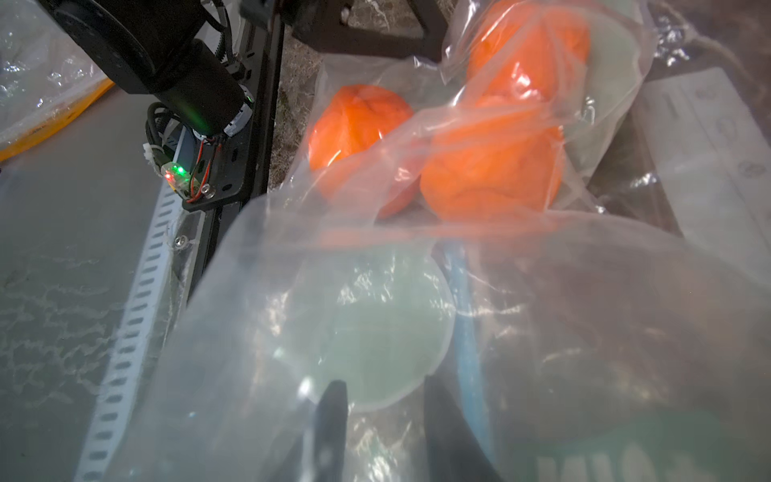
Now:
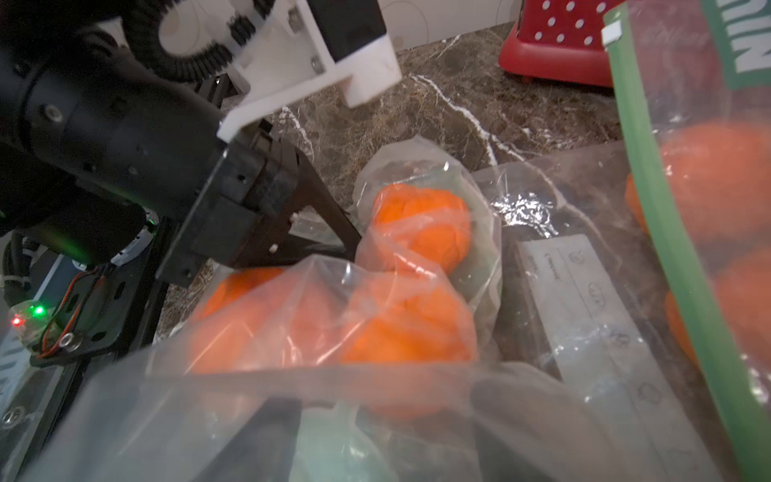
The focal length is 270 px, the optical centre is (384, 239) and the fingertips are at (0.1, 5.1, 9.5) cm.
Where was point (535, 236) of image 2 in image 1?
[655, 71]
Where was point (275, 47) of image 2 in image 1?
out of view
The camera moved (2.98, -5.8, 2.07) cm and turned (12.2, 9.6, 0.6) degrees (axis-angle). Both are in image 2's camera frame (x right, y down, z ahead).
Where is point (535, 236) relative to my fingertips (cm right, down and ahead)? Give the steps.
Same point in image 1: (655, 71)
Lens distortion: small, but non-square pixels can throw off triangulation
Depth by eye: about 20.3 cm
Right of the camera = (x - centre x) * depth / focal length = (535 - 384) * 20.3 / 270 = 11.4 cm
Down from the camera = (y - centre y) * depth / focal length = (236 - 239) * 20.3 / 270 = -0.2 cm
From the fingertips = (right, down, depth) - fingertips = (11.4, -0.2, 20.3) - (0.1, 5.1, 9.5) = (11.3, -5.3, 10.8) cm
Is that point where the fingertips would close? no
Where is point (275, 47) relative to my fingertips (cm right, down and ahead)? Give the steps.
Same point in image 1: out of view, so can't triangulate
Depth by eye: about 12.0 cm
Right of the camera: about -4.9 cm
Down from the camera: about -8.0 cm
From the fingertips = (right, down, depth) - fingertips = (-4.9, -8.0, 12.0) - (0.1, 5.1, 9.5) = (-5.0, -13.1, 2.5) cm
Is that point where the fingertips would close? no
